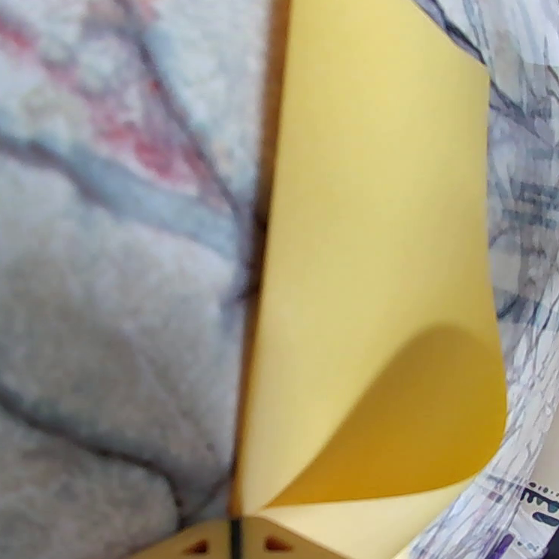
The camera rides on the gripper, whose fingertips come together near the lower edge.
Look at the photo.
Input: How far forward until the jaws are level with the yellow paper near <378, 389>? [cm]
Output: It's 2.7 centimeters.
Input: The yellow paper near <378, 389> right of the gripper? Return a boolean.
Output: True
